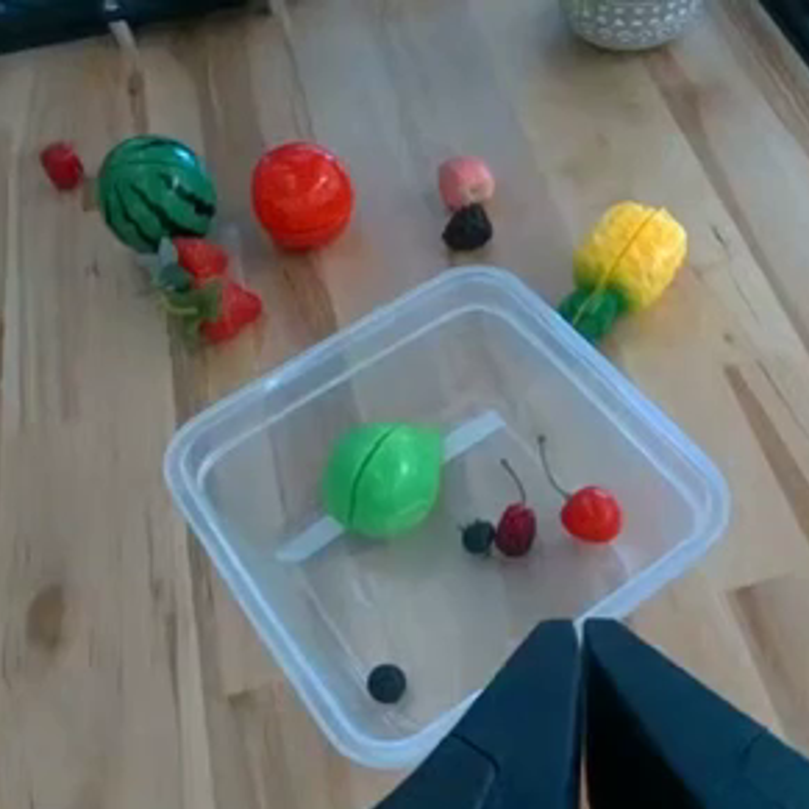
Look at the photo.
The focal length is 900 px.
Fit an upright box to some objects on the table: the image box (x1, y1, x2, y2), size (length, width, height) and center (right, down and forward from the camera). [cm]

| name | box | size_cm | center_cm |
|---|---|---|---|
| yellow toy pineapple | [559, 203, 687, 342] | [7.0, 4.4, 3.4] | [11.0, -6.6, 45.8] |
| red toy strawberry | [200, 278, 261, 342] | [2.9, 1.8, 2.2] | [-8.9, -4.4, 48.4] |

